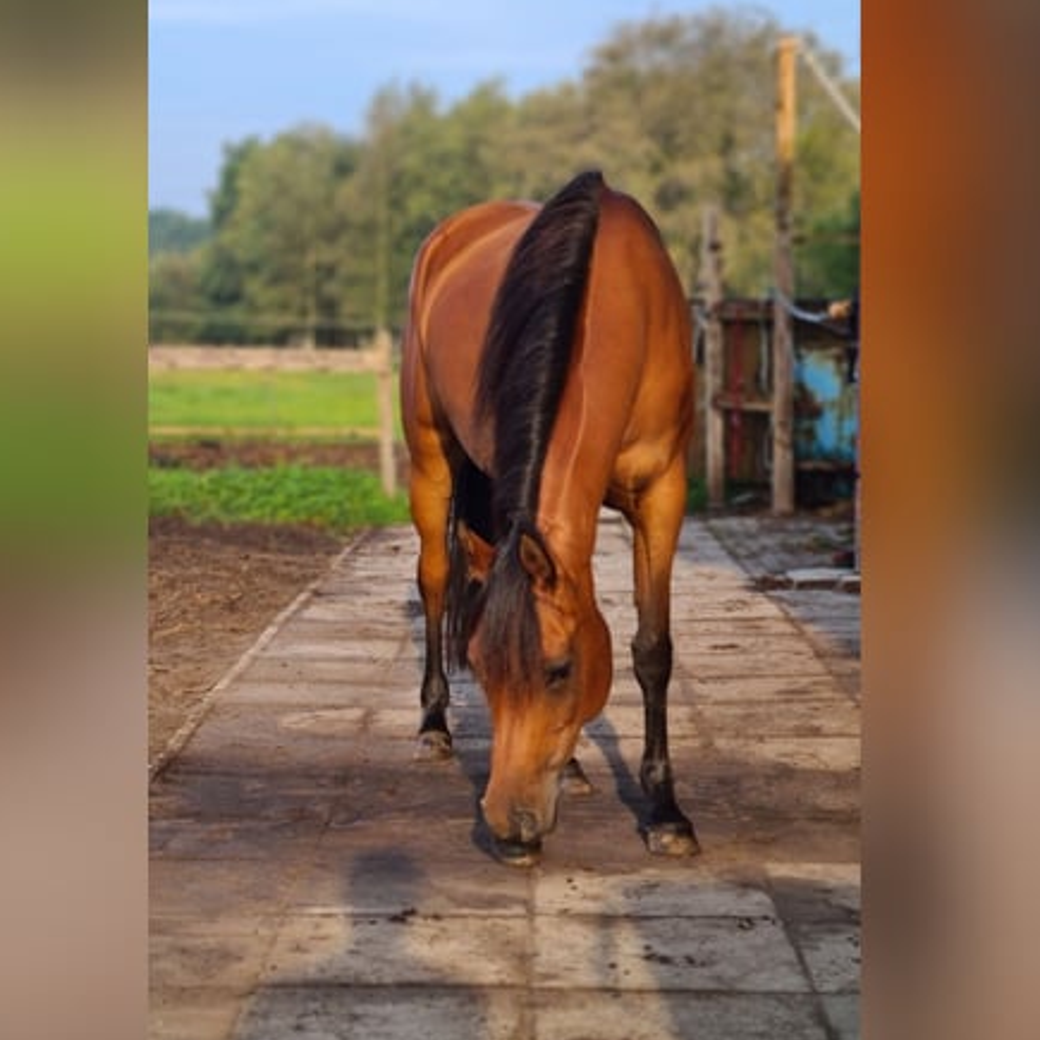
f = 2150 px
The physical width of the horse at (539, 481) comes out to 0.62m.
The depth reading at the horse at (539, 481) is 4.53m.
